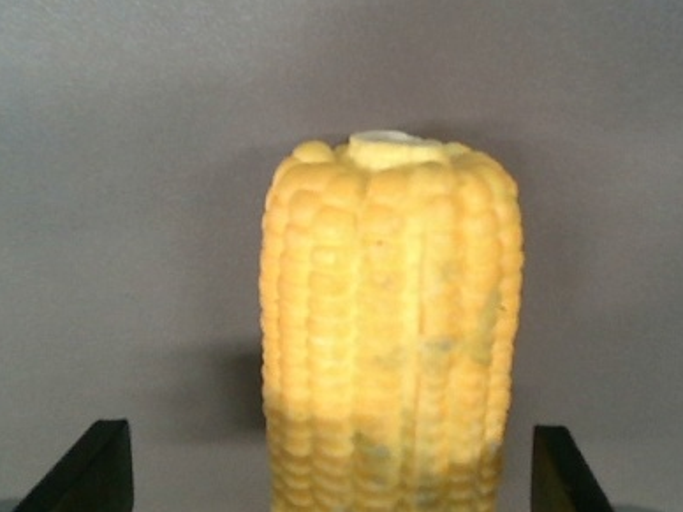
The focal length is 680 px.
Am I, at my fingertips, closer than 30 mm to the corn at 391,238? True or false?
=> false
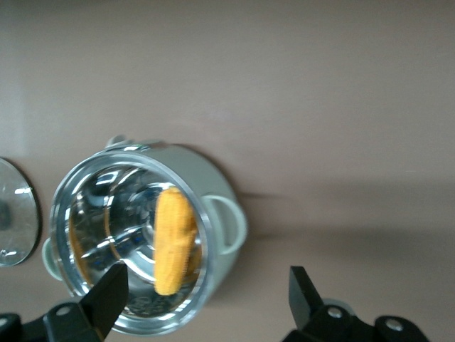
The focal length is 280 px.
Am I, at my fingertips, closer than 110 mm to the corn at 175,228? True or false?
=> false
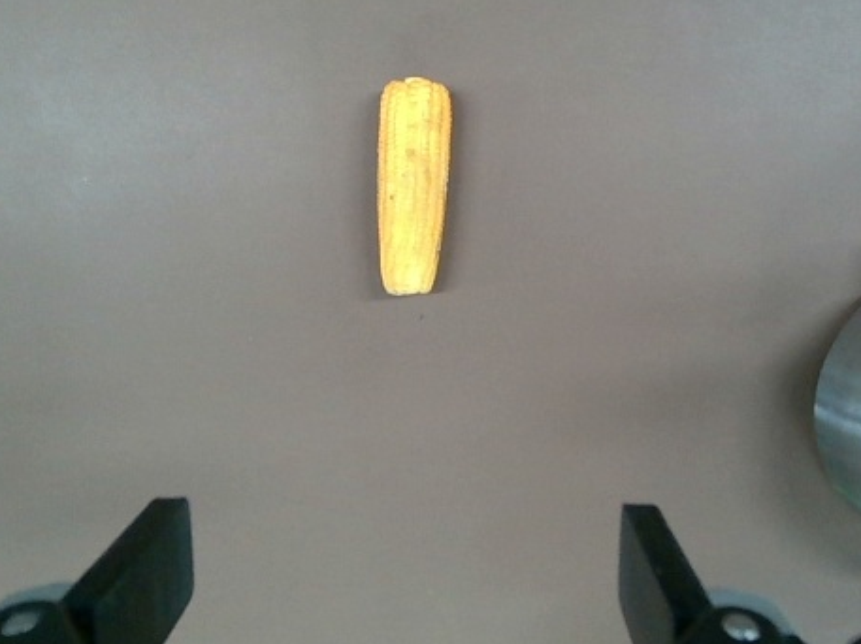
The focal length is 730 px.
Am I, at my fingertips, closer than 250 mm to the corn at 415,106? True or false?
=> false
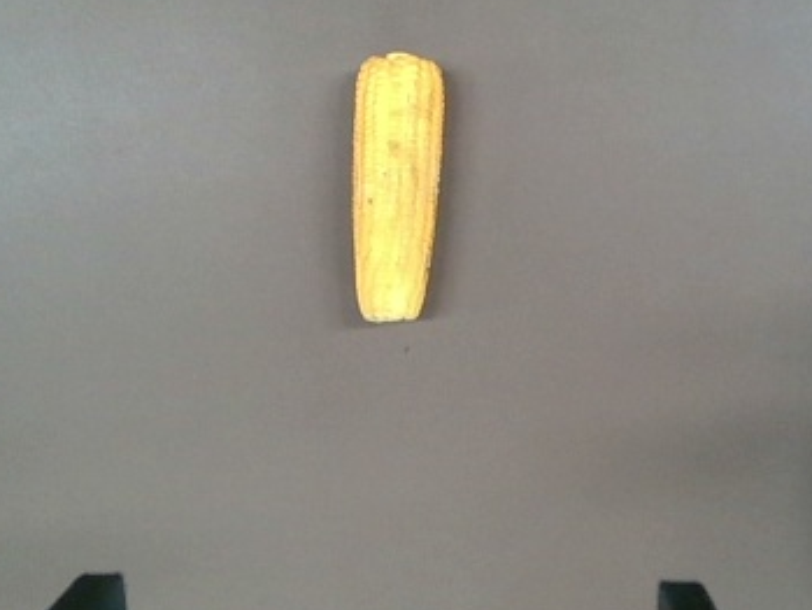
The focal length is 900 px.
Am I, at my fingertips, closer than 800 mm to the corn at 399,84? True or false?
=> true
